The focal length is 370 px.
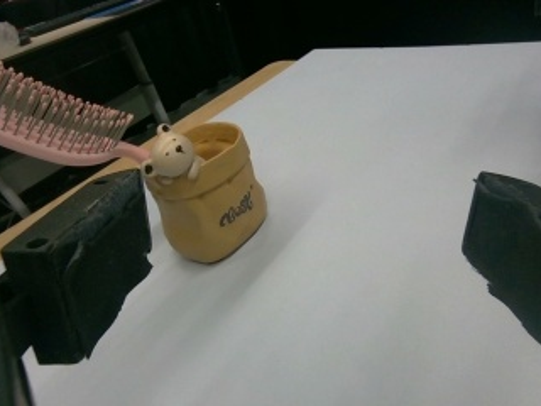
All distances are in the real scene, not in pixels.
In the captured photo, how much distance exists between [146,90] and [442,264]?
176.9 centimetres

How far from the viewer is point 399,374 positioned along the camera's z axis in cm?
18.1

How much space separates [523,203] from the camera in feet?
0.248

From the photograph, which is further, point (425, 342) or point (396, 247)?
point (396, 247)

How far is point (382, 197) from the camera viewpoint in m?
0.291

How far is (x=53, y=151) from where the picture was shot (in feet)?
0.612

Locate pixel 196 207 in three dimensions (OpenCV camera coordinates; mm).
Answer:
(-49, 3, 247)

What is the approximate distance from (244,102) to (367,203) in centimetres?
30.3

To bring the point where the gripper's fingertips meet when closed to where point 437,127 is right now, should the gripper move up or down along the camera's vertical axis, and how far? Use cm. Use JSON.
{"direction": "up", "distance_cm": 7.6}

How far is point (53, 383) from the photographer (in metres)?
0.228

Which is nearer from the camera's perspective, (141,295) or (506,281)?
(506,281)

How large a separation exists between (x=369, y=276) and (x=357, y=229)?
1.82 inches

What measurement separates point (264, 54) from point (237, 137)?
4.424ft

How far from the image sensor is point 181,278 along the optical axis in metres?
0.274

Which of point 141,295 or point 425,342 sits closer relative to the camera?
point 425,342

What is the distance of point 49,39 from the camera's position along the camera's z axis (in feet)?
3.645

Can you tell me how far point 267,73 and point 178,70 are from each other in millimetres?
1895

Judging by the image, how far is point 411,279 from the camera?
0.733 feet

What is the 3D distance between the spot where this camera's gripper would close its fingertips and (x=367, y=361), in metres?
0.120

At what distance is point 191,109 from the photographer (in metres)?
2.404

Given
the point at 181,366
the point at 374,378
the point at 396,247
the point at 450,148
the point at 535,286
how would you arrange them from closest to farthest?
1. the point at 535,286
2. the point at 374,378
3. the point at 181,366
4. the point at 396,247
5. the point at 450,148

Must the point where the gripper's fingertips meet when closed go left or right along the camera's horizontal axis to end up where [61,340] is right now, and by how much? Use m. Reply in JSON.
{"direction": "left", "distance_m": 0.052}

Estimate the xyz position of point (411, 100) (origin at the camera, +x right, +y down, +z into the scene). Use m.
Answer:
(0.160, -0.116, 0.411)

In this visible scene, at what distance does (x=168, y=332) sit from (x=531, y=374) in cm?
20.0

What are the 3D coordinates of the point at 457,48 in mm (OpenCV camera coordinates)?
(256, -212, 494)

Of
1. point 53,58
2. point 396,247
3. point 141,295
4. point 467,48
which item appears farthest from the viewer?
point 53,58

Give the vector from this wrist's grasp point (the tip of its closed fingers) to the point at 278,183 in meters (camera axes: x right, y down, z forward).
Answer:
(-0.006, -0.020, 0.232)
